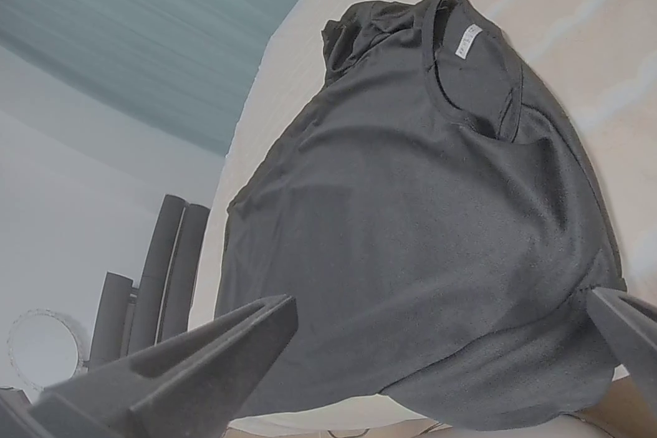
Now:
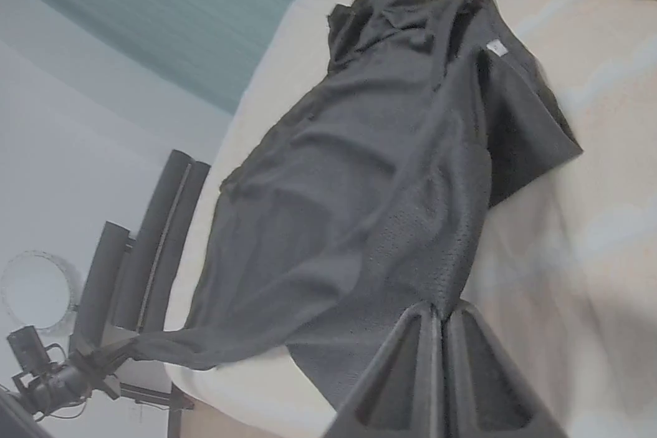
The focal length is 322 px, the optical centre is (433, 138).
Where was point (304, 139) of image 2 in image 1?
[312, 141]
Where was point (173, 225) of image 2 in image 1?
[175, 269]
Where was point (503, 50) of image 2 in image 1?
[479, 30]
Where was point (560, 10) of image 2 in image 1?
out of view
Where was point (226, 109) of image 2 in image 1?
[215, 151]
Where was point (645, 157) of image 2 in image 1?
[592, 74]
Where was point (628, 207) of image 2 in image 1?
[586, 108]
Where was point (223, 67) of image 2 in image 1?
[208, 108]
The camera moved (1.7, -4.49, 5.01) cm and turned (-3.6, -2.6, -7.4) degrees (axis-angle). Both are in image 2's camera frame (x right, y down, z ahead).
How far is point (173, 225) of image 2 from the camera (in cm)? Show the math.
Match in image 1: (175, 269)
Lens distortion: too large to triangulate
Estimated depth ≈ 164.5 cm
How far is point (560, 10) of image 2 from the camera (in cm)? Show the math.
Match in image 1: out of view, so can't triangulate
Estimated depth ≈ 20.2 cm
